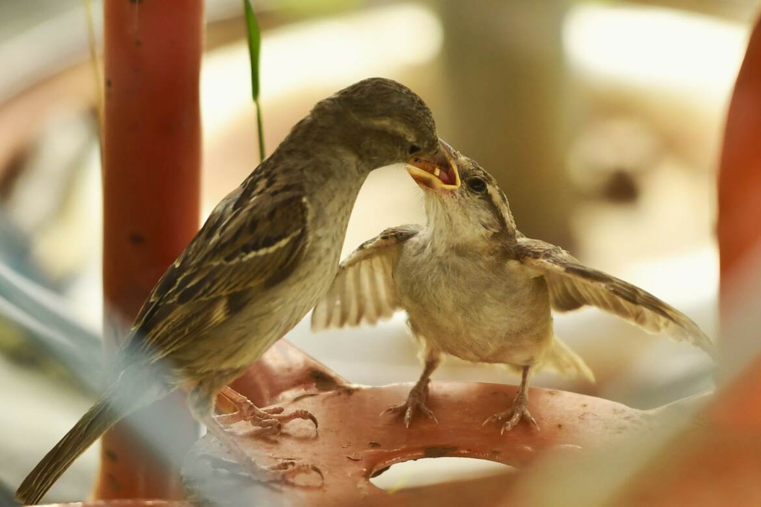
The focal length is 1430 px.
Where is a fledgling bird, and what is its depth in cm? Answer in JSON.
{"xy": [482, 286], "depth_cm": 38.3}
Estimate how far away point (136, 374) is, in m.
0.354
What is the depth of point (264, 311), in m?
0.347
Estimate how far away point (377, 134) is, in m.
0.349
